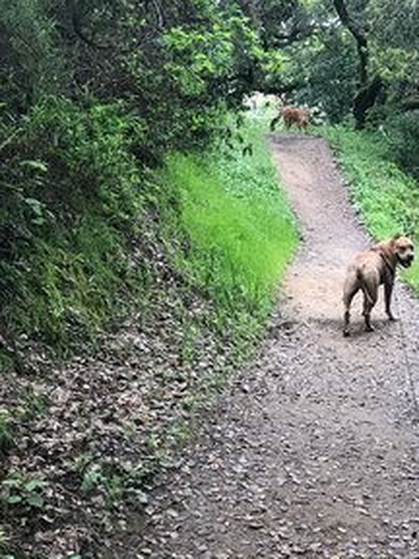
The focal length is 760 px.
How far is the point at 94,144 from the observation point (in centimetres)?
909

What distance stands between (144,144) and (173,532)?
7.14 metres

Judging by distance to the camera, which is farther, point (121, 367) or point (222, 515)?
point (121, 367)

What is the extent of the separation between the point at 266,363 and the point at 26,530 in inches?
182

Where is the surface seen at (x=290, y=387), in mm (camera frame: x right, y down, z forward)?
(900, 1201, 8493)

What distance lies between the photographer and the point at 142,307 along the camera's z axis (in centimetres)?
878

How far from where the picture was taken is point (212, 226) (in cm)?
1166

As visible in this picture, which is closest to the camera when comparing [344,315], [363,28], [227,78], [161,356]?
[161,356]

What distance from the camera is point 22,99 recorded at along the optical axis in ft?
27.8

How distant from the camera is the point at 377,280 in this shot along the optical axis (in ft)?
33.0

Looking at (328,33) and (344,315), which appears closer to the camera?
(344,315)

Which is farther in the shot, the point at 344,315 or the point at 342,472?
the point at 344,315

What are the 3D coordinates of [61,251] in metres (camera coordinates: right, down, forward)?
(-1.55, -0.29, 8.00)

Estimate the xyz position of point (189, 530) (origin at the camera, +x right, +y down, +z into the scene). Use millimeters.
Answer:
(-149, 1851, 5620)

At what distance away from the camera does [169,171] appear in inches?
481

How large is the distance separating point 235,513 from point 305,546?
65 cm

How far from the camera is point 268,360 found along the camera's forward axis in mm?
9263

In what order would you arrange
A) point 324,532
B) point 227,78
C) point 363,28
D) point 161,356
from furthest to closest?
point 363,28 > point 227,78 > point 161,356 > point 324,532

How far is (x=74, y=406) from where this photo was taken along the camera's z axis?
6.38 metres

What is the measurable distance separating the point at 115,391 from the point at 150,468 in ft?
3.55

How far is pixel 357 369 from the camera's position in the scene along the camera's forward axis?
898cm

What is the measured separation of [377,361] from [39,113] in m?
4.84

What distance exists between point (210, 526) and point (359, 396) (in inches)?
121
